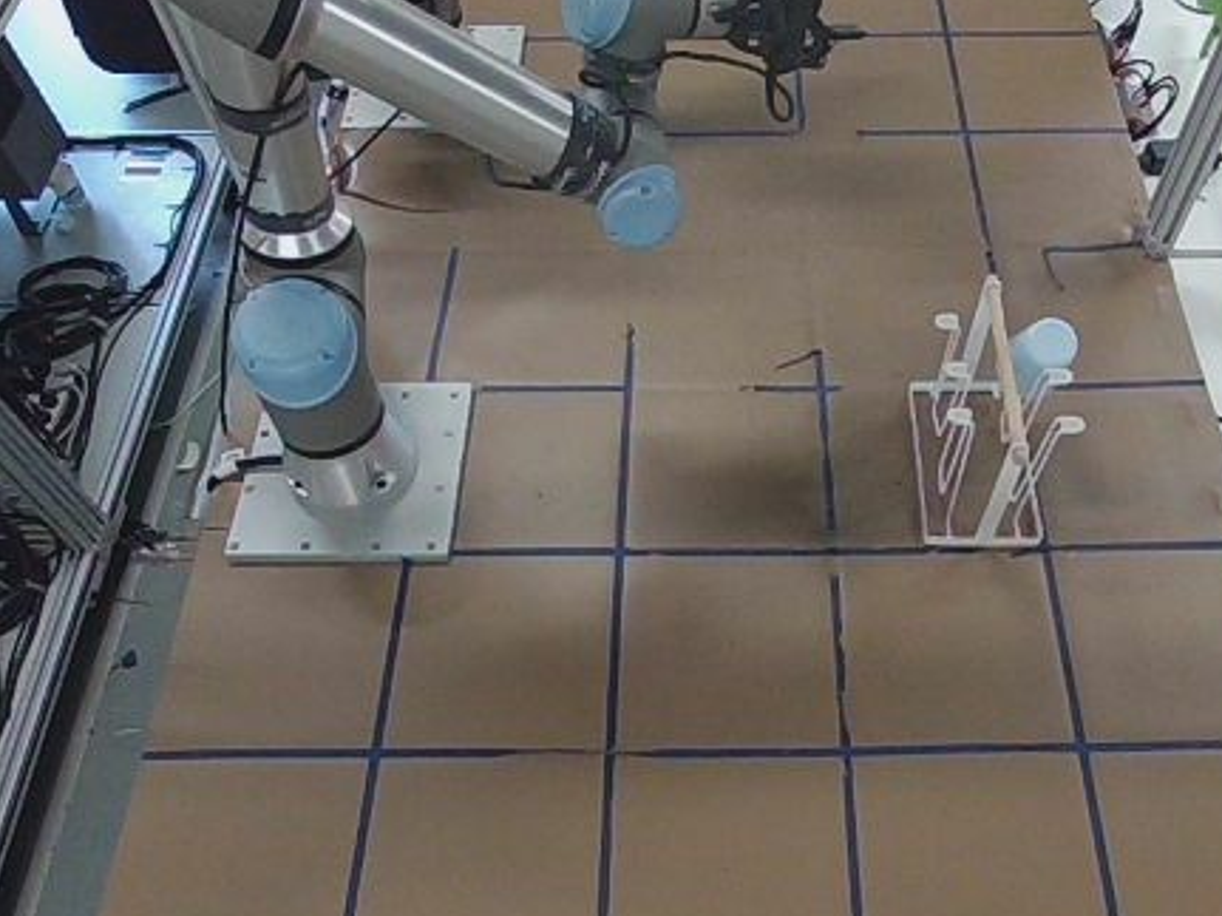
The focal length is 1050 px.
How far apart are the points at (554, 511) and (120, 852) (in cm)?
55.9
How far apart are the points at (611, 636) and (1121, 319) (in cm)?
78.4
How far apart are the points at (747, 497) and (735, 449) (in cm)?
7.4
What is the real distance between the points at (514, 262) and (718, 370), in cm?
33.4
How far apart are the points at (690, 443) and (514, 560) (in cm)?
25.5
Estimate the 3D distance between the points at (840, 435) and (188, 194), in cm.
193.2
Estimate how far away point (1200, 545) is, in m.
1.18
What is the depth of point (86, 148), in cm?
250.6
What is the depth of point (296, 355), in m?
1.02
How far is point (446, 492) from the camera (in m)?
1.21
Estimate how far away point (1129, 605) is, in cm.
114.4
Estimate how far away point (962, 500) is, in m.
1.20
